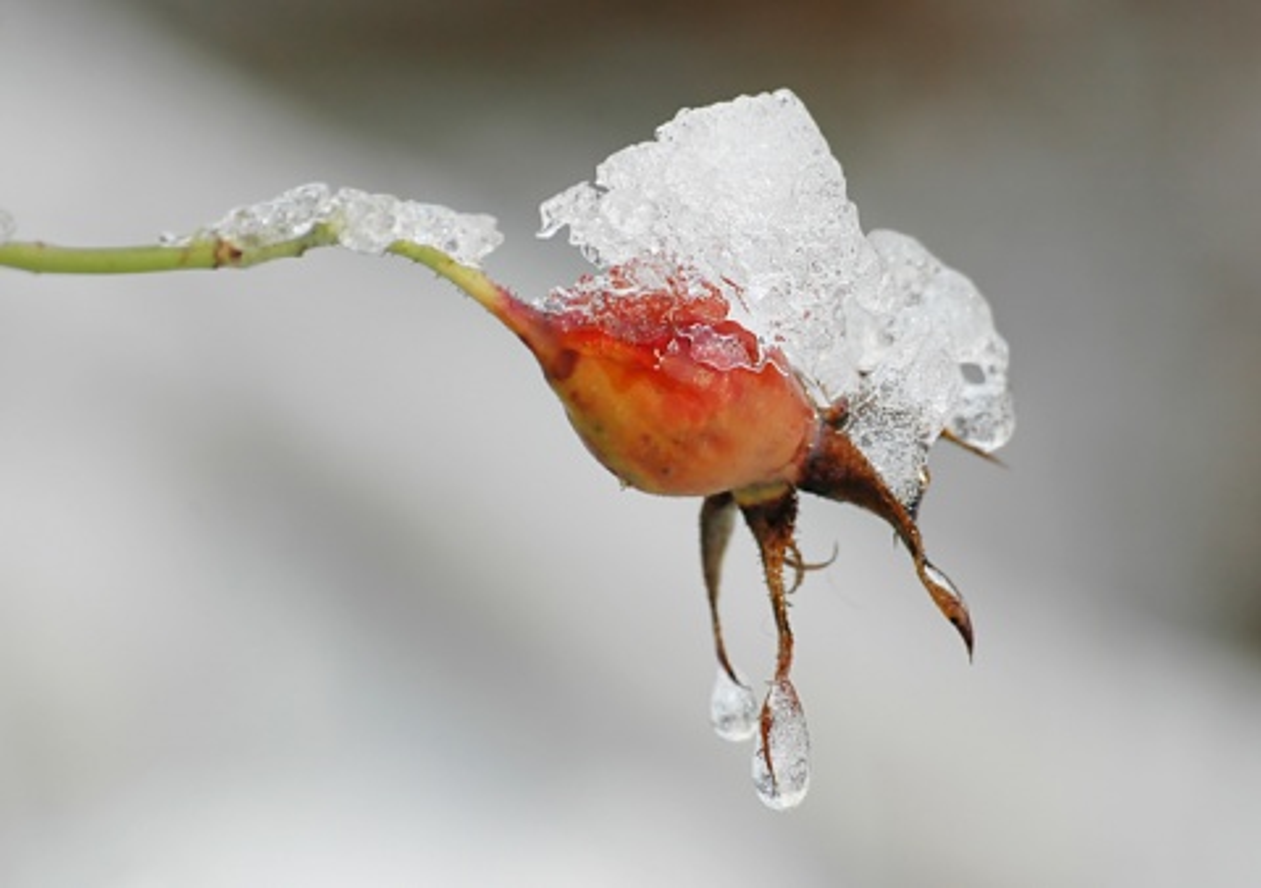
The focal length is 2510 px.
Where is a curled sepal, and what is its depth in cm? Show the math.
Pixel: (876, 497)
Endpoints: (818, 437), (973, 637)
Apparent span = √((973 - 818)² + (637 - 437)²) = 253 px
Real span ≈ 1.4 cm
Distance from the camera = focal length × real span / apparent span = 2510 × 1.4 / 253 = 13.9 cm
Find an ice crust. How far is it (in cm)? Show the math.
Pixel: (797, 274)
Endpoints: (618, 153), (1012, 426)
Apparent span = √((1012 - 618)² + (426 - 153)²) = 479 px
Real span ≈ 2.6 cm
Distance from the camera = focal length × real span / apparent span = 2510 × 2.6 / 479 = 13.6 cm
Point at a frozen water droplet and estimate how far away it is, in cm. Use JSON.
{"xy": [781, 750], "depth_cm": 13.8}
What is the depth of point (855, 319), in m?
0.136
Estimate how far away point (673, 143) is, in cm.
13.4
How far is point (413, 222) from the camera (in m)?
0.122
